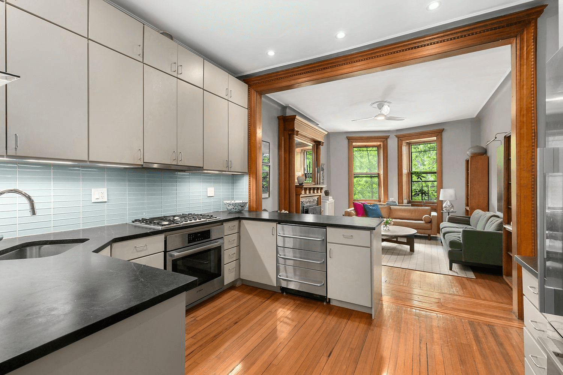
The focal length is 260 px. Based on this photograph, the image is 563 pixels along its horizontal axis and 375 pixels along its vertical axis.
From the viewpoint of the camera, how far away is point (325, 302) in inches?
107

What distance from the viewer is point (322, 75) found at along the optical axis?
3201 millimetres

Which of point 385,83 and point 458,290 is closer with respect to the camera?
point 458,290

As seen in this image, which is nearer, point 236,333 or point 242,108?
point 236,333

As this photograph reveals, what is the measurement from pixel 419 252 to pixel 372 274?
3055 millimetres

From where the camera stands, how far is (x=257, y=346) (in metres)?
2.01

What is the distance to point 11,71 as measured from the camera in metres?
1.56

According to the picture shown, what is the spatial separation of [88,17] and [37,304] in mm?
2074

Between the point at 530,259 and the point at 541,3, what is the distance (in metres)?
2.21

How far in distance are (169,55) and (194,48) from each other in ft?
1.96

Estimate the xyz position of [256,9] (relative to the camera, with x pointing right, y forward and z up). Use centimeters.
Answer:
(-23, 235, 158)

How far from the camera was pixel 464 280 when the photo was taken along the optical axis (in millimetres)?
3430

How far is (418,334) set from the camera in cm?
217

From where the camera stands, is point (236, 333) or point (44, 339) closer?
point (44, 339)

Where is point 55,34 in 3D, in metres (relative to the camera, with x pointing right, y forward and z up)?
(-1.50, 1.75, 1.02)

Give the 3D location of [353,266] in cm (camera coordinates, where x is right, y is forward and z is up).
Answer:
(68, 250, -75)

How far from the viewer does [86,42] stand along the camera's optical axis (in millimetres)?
1913

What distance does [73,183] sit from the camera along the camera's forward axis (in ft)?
6.98

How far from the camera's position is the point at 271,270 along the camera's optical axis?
116 inches

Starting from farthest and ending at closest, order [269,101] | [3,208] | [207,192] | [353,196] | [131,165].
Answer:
1. [353,196]
2. [269,101]
3. [207,192]
4. [131,165]
5. [3,208]

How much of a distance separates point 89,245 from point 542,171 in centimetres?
215

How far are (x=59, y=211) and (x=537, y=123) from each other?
3.95 m

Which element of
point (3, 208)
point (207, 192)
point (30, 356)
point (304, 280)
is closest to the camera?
point (30, 356)
